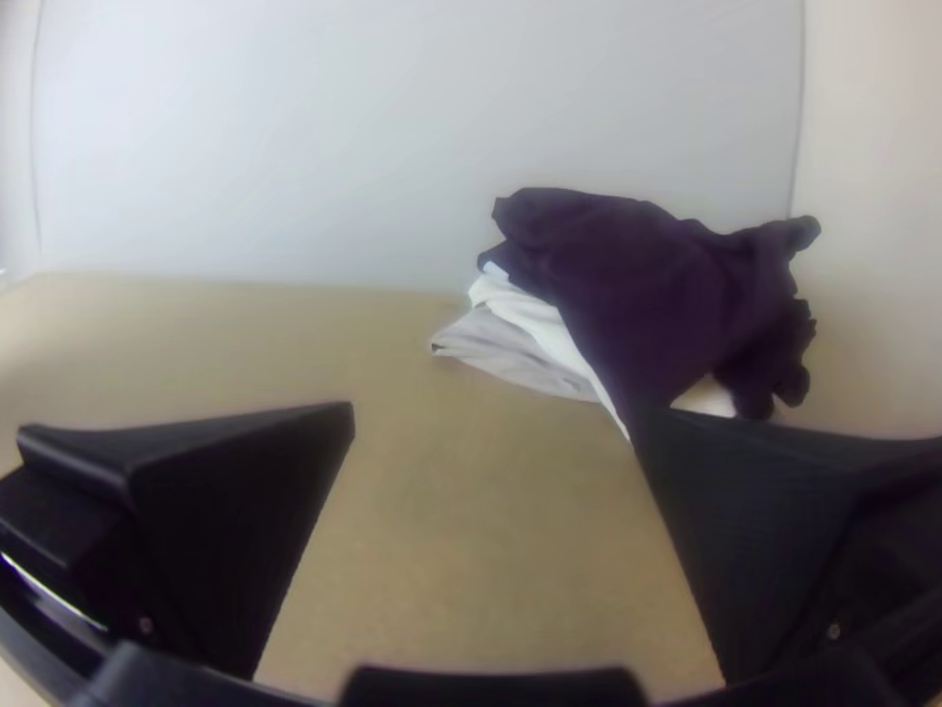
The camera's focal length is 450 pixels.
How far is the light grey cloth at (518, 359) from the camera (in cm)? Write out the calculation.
Real size ≈ 4.3 cm
Opposite edges: (511, 381), (528, 334)
Apparent size = √((528 - 511)² + (381 - 334)²) = 50 px
Distance from the camera = focal length · real size / apparent size = 450 · 4.3 / 50 = 38.7 cm
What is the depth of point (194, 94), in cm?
64.1
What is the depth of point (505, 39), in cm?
61.9
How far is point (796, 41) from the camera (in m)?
0.584
